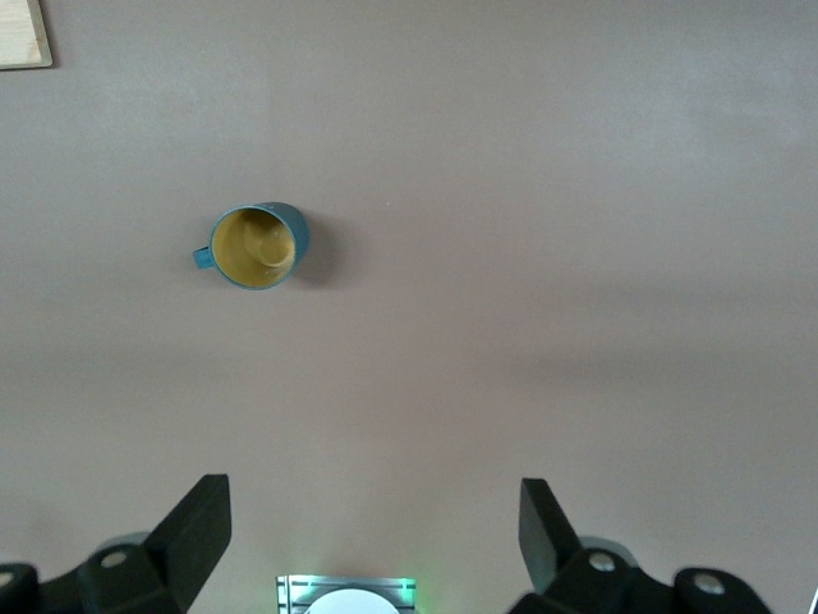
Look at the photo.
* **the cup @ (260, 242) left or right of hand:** left
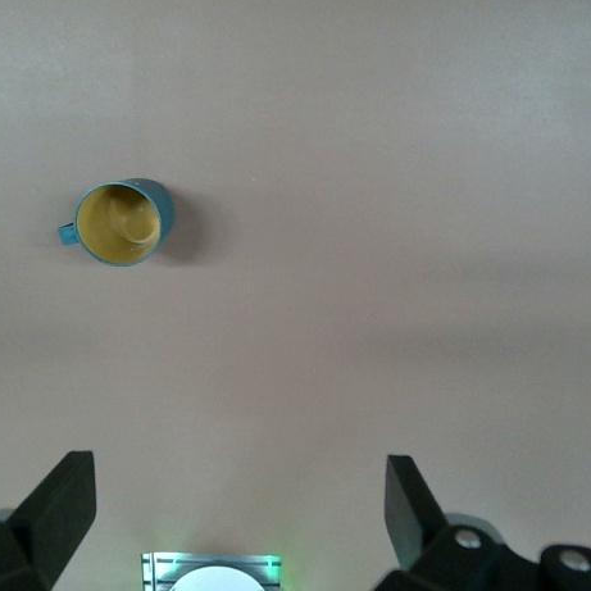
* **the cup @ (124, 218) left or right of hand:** left
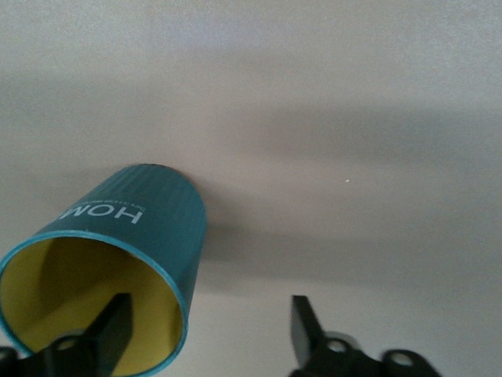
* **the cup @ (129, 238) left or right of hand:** left
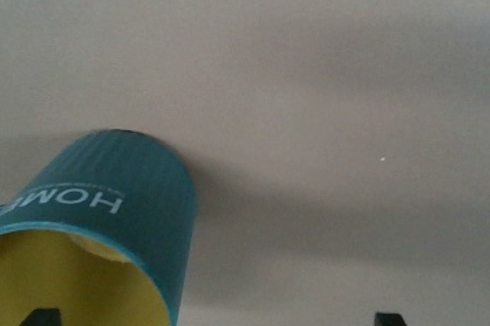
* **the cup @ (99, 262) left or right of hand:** left
